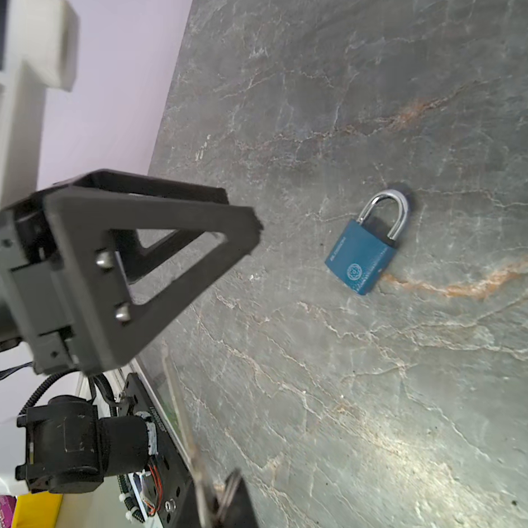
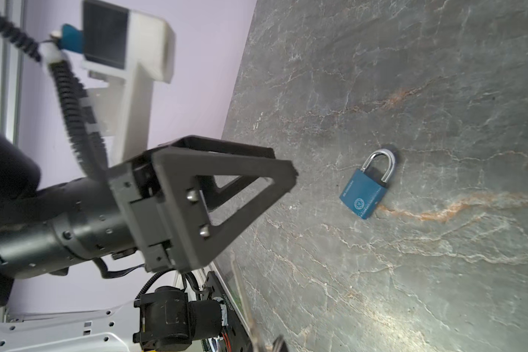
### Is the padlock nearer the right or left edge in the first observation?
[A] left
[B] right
B

